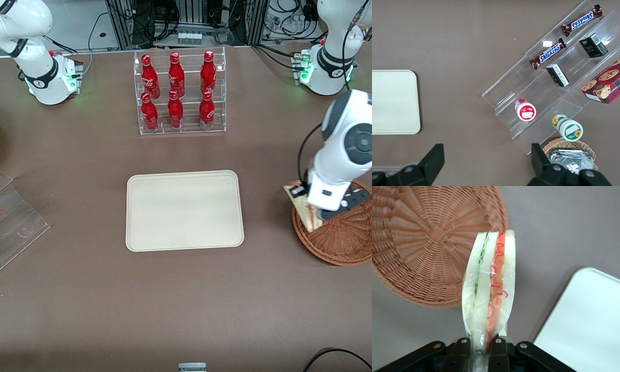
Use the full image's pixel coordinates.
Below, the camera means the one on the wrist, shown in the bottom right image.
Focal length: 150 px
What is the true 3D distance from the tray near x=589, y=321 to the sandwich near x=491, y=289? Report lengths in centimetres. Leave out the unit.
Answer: 32.0
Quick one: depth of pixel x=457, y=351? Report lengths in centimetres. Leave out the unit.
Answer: 10.1
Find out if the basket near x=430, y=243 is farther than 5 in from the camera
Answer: Yes
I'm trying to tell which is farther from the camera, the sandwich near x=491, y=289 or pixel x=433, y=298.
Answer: pixel x=433, y=298
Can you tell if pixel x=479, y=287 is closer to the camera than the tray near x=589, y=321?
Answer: Yes
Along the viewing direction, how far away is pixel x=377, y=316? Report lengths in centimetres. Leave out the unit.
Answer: 39.9
